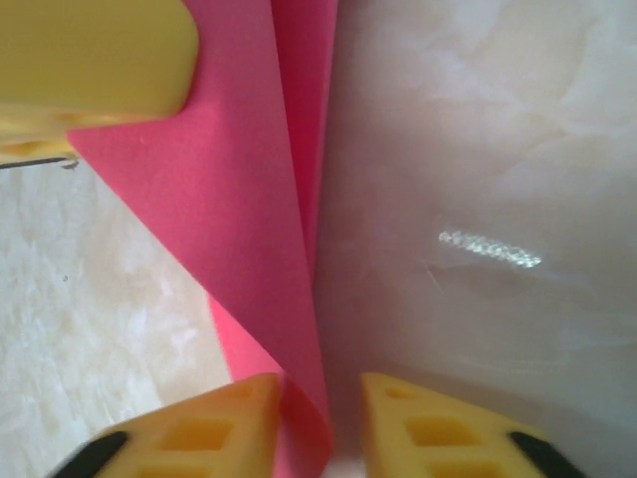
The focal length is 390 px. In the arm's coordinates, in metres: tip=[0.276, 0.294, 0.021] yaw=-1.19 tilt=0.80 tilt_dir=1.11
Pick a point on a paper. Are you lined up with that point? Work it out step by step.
Paper: at (204, 174)
Spot straight below the gripper: (321, 391)
Error right in the image ≈ 0.001 m
Error up in the image ≈ 0.044 m
Image right, in the arm's axes = (cos(yaw), sin(yaw)) = (cos(-1.19), sin(-1.19)) = (0.372, -0.928)
Image up, in the arm's axes = (-sin(yaw), cos(yaw)) = (0.928, 0.372)
Move = error right * image right + error up * image up = 0.001 * (0.372, -0.928) + 0.044 * (0.928, 0.372) = (0.041, 0.015) m
Goal = tip + move = (0.276, 0.294) + (0.041, 0.015) = (0.317, 0.309) m
Length of the move = sqrt(0.041^2 + 0.015^2) = 0.044 m
Lined up (within 0.02 m)? 0.044 >= 0.02, so no
